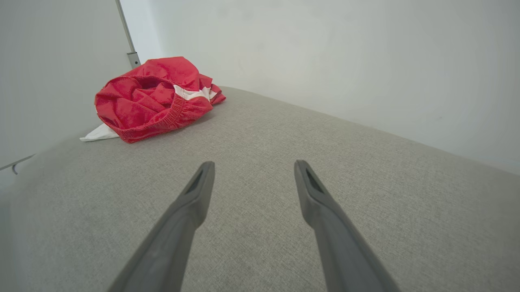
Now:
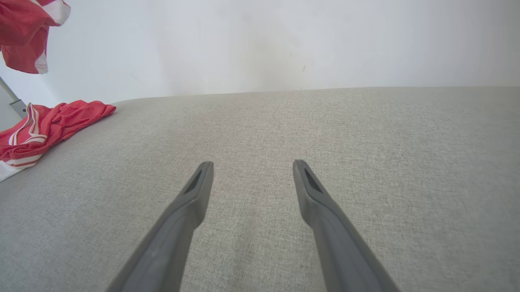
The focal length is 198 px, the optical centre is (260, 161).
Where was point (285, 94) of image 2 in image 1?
[429, 153]
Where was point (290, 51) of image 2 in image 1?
[433, 92]
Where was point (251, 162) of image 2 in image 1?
[405, 259]
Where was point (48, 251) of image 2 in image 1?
hidden
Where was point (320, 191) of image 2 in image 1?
on the gripper
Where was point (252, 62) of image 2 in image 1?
[378, 89]
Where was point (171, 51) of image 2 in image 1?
[291, 51]
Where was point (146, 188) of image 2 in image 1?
[265, 232]
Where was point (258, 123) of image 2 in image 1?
[404, 192]
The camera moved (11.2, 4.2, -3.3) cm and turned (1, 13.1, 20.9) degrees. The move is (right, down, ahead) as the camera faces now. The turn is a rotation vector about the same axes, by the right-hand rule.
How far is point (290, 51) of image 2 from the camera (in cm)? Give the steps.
In image 1: (433, 92)
Lens distortion: too large to triangulate
Depth ≈ 49.3 cm
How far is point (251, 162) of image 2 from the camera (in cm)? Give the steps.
In image 1: (405, 259)
Lens distortion: small
Corrected for the turn = (405, 259) rotated by (-1, -13.1, -20.9) degrees = (367, 206)
Shift in x = 367 - 251 = 116 px
Pixels from centre = 367 - 260 = 107 px
Depth = (focal length · move right - pixels from centre · move ahead) / shift = (198 · 11.2 - 107 · (-3.3)) / 116 = (2217.6 - (-353.1)) / 116 = 2570.7 / 116 = 22.2 cm
